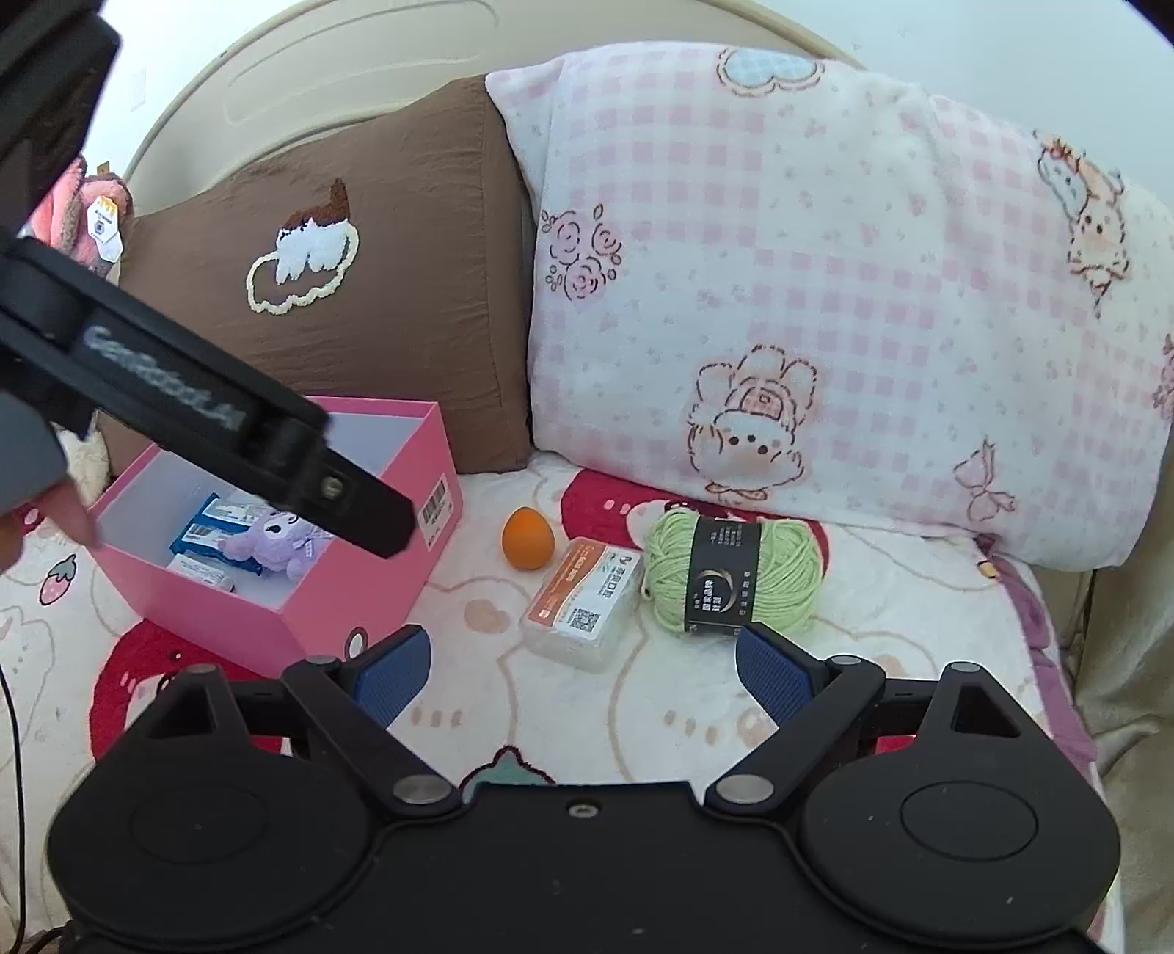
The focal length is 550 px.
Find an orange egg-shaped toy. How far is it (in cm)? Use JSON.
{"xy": [527, 538], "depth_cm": 40.5}
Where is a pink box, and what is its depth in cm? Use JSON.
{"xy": [352, 597], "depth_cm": 31.3}
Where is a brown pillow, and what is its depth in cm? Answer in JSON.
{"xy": [368, 260], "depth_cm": 40.7}
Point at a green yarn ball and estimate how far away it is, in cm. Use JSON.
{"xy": [789, 555], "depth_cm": 31.9}
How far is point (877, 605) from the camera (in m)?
0.359
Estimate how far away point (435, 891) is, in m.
0.042
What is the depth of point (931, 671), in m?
0.308
